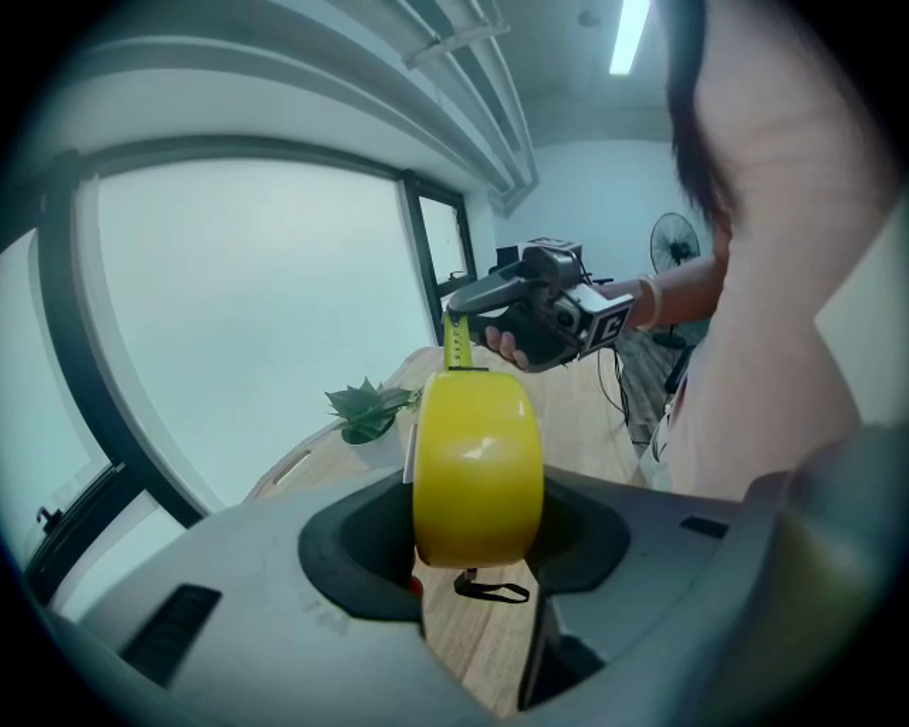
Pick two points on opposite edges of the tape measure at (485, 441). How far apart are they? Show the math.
True size: about 4.2 cm
Opposite edges: (417, 439), (539, 444)
Apparent size = sqrt((539 - 417)^2 + (444 - 439)^2) = 122 px
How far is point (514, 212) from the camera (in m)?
2.384
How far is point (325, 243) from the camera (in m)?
0.798
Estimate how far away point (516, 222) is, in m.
2.438
